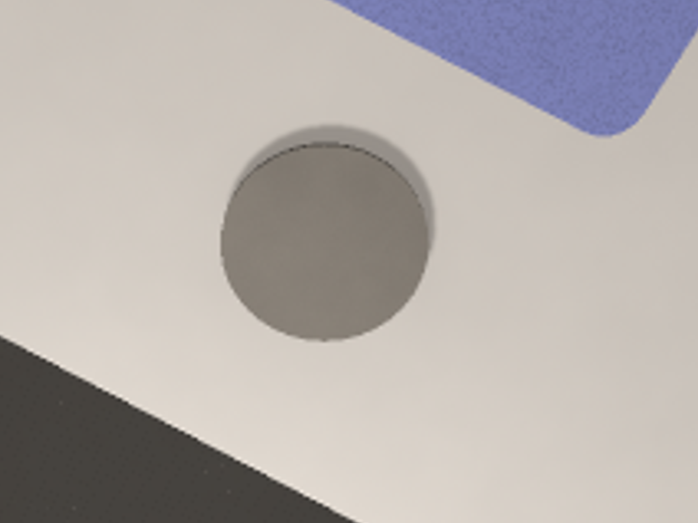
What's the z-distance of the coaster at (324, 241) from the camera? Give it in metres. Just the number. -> 0.405
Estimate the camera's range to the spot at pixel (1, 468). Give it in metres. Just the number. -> 1.181
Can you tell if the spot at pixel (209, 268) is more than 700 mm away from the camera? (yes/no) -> no
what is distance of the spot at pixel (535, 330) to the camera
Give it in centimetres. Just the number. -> 42.8
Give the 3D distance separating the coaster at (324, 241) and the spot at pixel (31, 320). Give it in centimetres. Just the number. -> 13.0
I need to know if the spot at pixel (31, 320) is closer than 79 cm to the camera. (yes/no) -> yes
